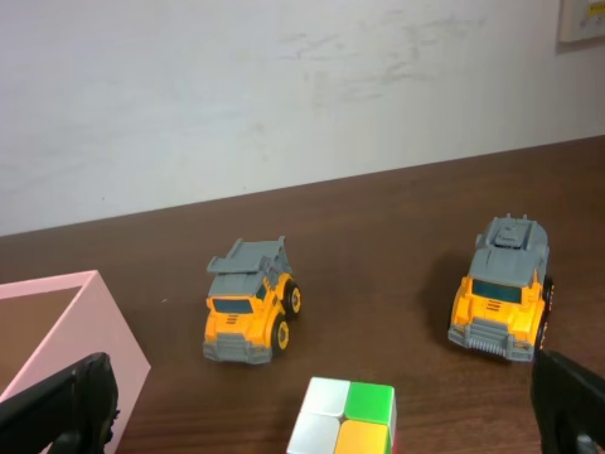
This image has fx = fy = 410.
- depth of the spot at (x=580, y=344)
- I'd say 0.287 meters.
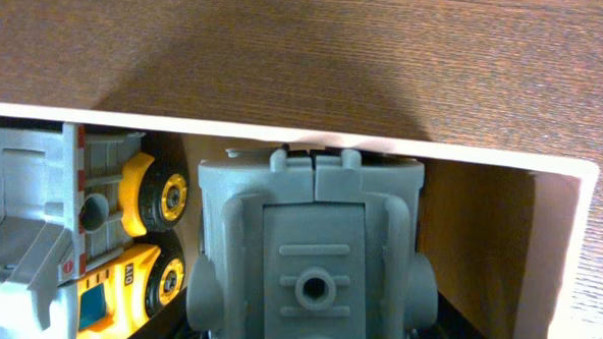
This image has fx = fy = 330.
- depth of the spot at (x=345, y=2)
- I'd say 0.154 meters.
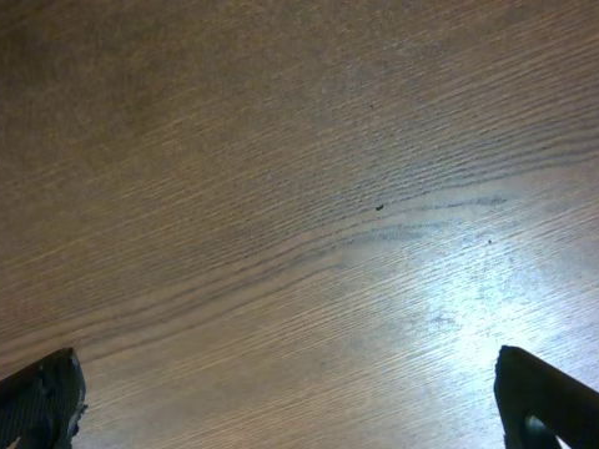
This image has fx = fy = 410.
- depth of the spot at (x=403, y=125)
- I'd say 0.207 meters.
